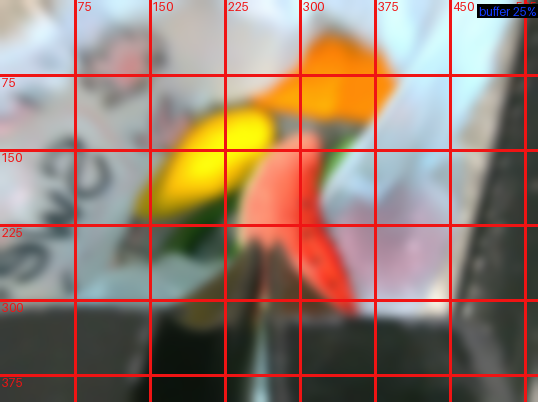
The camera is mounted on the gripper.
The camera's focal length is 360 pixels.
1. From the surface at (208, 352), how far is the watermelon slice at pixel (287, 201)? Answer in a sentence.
The watermelon slice at pixel (287, 201) lies at a distance from the surface at (208, 352) of about 17.4 centimetres.
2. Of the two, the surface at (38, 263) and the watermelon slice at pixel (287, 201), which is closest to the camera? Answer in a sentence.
Out of the surface at (38, 263) and the watermelon slice at pixel (287, 201), closest to the camera is the surface at (38, 263).
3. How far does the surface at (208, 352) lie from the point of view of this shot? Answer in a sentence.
The range from the camera to the surface at (208, 352) is 4.7 centimetres.
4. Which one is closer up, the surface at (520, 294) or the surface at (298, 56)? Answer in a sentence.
Looking at the surface at (520, 294) and the surface at (298, 56), what sits nearer the lens is the surface at (298, 56).
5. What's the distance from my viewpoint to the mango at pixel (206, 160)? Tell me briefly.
The mango at pixel (206, 160) sits 24.9 centimetres from the camera.
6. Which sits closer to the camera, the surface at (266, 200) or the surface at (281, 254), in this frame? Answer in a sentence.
Checking the surface at (266, 200) against the surface at (281, 254), the one with less depth is the surface at (281, 254).
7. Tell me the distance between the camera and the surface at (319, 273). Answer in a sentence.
The estimated depth of the surface at (319, 273) from the camera is 21.2 centimetres.
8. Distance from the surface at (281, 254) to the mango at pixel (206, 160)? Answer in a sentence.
The estimated distance from the surface at (281, 254) to the mango at pixel (206, 160) is 14.4 centimetres.
